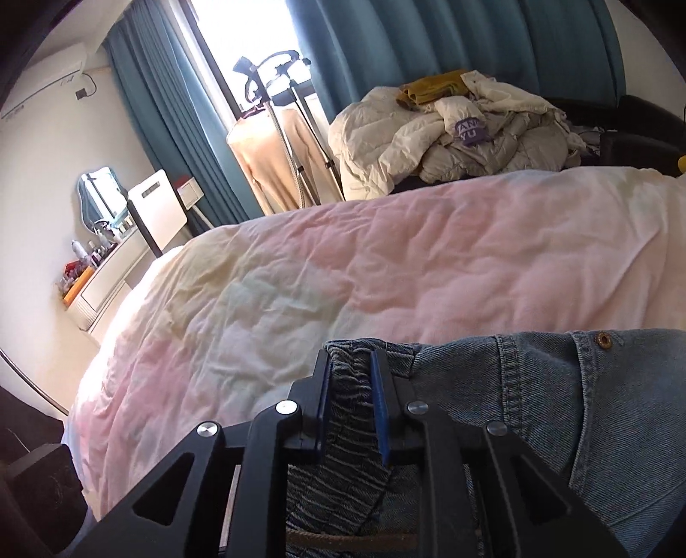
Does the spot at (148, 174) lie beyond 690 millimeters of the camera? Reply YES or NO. YES.
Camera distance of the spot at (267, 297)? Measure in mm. 334
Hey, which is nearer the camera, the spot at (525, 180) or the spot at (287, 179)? spot at (525, 180)
